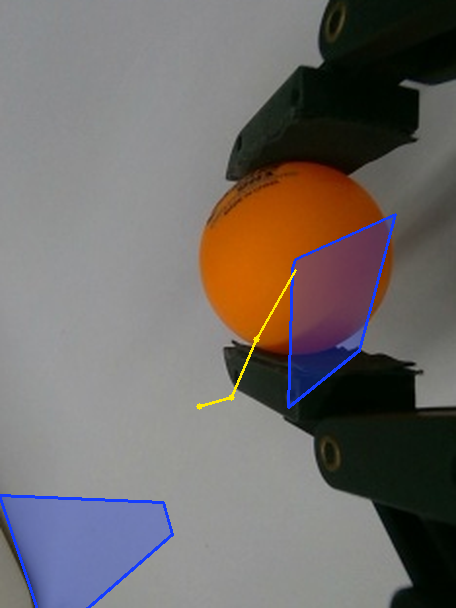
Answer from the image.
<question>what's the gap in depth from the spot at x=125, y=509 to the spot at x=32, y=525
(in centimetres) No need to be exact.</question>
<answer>4 cm.</answer>
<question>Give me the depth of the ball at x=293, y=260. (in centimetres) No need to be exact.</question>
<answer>7 cm.</answer>
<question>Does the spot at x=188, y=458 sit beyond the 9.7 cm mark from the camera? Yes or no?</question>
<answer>Yes.</answer>
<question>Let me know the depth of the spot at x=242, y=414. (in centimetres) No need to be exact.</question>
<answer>17 cm.</answer>
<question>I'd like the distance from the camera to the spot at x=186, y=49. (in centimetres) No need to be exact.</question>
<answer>17 cm.</answer>
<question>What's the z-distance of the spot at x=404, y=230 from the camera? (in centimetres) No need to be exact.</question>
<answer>13 cm.</answer>
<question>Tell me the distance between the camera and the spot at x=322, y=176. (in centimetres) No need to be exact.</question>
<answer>8 cm.</answer>
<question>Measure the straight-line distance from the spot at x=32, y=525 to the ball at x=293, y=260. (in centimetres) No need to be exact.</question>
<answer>26 cm.</answer>
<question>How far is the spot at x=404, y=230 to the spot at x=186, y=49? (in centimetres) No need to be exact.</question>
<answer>11 cm.</answer>
